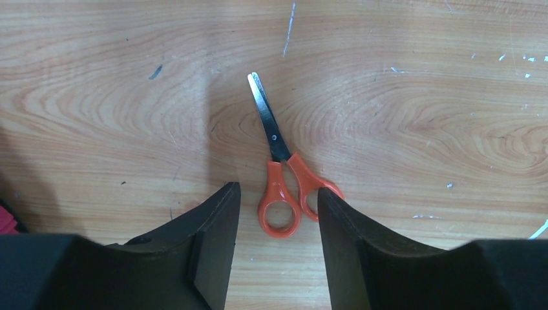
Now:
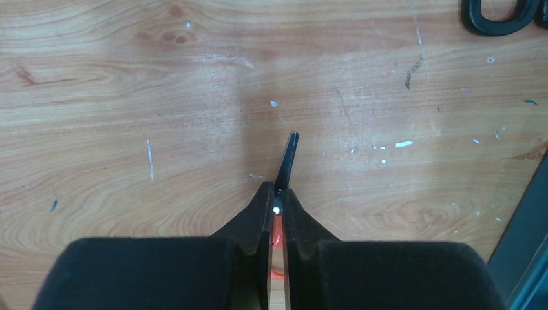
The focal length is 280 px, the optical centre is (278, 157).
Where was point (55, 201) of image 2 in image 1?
[160, 67]
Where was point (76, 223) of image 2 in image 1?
[176, 100]
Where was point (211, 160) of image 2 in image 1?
[357, 42]
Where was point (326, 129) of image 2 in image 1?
[484, 26]
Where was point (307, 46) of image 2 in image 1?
out of view
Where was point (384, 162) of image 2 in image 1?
[527, 76]
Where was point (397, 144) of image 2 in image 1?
[545, 58]
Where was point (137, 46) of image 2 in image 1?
out of view
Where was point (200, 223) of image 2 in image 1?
[320, 121]
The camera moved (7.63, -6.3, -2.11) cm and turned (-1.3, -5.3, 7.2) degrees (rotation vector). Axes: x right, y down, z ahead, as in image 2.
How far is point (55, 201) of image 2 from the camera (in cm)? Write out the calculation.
Match in image 1: (160, 67)
Lens distortion: small
With the camera's turn undone = (160, 67) rotated by (1.3, 5.3, -7.2) degrees = (178, 77)
Parallax in y = 77 - 201 = -124 px
Pixels from centre = 77 - 157 = -80 px
Depth = (focal length · move down - pixels from centre · move ahead) / parallax = (280 · (-6.3) - (-80) · (-2.11)) / (-124) = (-1764 - 168.8) / (-124) = -1932.8 / (-124) = 15.6 cm
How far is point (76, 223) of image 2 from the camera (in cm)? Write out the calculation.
Match in image 1: (176, 100)
Lens distortion: small
With the camera's turn undone = (176, 100) rotated by (1.3, 5.3, -7.2) degrees = (198, 106)
Parallax in x = 198 - 76 = 122 px
Pixels from centre = 198 - 278 = -80 px
Depth = (focal length · move right - pixels from centre · move ahead) / parallax = (280 · 7.63 - (-80) · (-2.11)) / 122 = (2136.4 - 168.8) / 122 = 1967.6 / 122 = 16.1 cm
